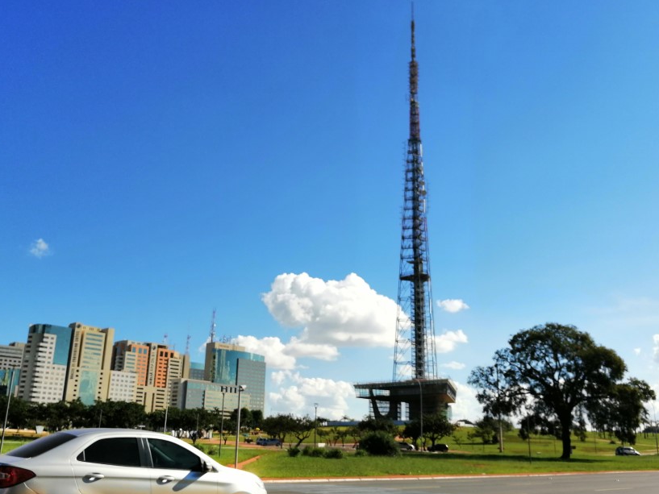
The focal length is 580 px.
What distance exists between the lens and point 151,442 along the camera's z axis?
8.64 metres

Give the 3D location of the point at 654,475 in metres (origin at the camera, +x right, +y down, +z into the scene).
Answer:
(20.20, 14.29, 36.75)

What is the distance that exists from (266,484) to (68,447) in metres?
15.4

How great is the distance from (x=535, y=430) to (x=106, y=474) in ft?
217

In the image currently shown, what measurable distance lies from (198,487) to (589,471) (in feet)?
134

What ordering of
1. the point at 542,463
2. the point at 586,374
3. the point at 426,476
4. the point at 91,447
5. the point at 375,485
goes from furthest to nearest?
1. the point at 586,374
2. the point at 542,463
3. the point at 426,476
4. the point at 375,485
5. the point at 91,447

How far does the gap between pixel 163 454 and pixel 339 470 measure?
2294cm

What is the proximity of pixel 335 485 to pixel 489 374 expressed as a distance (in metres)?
51.0

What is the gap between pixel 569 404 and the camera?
63.3 metres

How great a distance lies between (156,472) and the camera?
8306mm

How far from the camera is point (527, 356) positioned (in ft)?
218

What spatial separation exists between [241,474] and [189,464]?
1.02 metres

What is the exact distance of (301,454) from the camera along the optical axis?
4658 centimetres

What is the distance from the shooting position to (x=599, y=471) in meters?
42.3

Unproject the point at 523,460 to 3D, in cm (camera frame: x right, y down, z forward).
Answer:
(1815, 2014, 5504)

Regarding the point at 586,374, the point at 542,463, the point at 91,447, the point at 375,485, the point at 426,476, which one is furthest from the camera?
the point at 586,374

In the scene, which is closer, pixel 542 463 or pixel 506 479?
pixel 506 479

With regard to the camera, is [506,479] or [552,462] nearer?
[506,479]

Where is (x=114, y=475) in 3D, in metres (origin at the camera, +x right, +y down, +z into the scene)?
(-2.98, 3.18, 7.88)

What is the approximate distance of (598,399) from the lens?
62.3 m

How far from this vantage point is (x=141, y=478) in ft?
26.6

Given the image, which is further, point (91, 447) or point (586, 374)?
point (586, 374)

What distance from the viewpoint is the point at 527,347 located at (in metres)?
66.4
